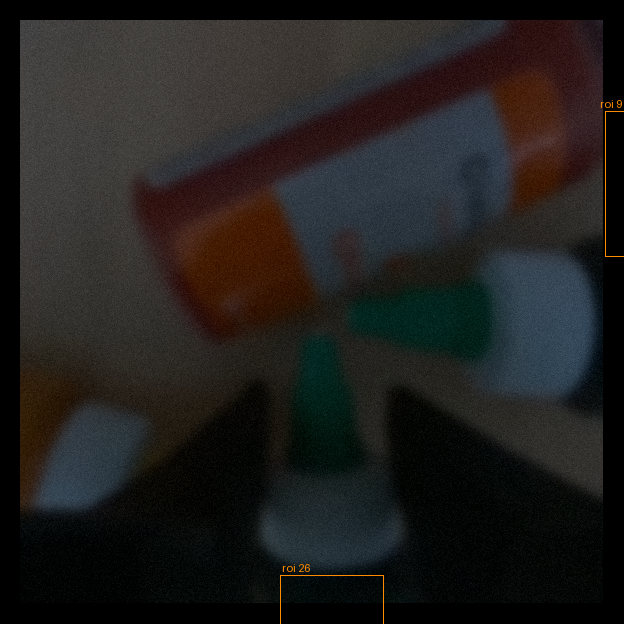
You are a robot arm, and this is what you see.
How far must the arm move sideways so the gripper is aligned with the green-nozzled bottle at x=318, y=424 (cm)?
left 0.2 cm
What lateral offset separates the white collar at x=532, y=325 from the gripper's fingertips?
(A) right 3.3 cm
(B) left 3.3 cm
(A) right 3.3 cm
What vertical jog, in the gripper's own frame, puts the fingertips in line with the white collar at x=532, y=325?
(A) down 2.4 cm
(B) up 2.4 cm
(B) up 2.4 cm
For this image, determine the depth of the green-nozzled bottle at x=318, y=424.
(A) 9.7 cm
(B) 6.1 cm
(A) 9.7 cm
